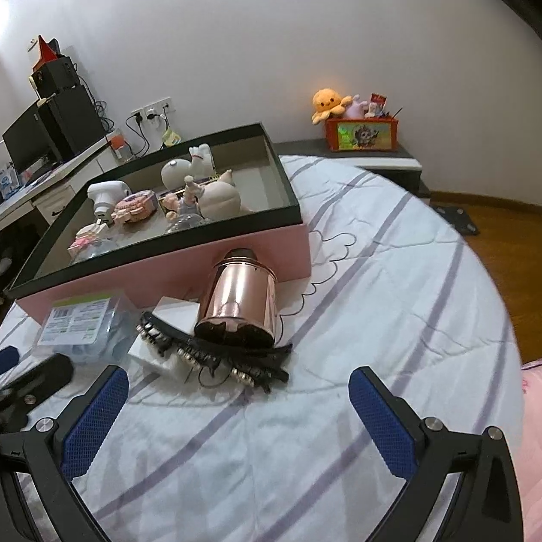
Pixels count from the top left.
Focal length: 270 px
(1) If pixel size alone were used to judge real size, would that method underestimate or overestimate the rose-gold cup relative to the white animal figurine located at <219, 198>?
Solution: Overestimate.
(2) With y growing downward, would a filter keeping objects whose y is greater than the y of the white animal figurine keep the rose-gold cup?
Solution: Yes.
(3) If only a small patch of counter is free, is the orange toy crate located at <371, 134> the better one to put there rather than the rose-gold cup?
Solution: No.
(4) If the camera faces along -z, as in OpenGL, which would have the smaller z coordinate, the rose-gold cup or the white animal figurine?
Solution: The white animal figurine.
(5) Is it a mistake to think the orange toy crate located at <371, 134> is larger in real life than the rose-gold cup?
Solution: No.
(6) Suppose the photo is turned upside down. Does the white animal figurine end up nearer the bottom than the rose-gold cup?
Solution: Yes.
